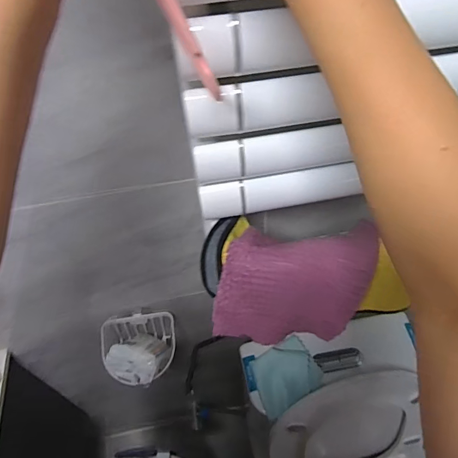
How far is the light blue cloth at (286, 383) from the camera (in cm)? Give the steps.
Edges: (264, 412), (320, 369)
Physical size: about 13.8 cm
Size in the image = sqrt((320 - 264)^2 + (412 - 369)^2) = 71 px
Focal length: about 400 px
Depth = focal length * physical size / size in the image = 400 * 13.8 / 71 = 77.7 cm
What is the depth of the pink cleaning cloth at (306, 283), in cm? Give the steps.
Edges: (218, 282), (371, 282)
Physical size: about 18.0 cm
Size in the image = 371 - 218 = 153 px
Depth = focal length * physical size / size in the image = 400 * 18.0 / 153 = 47.1 cm
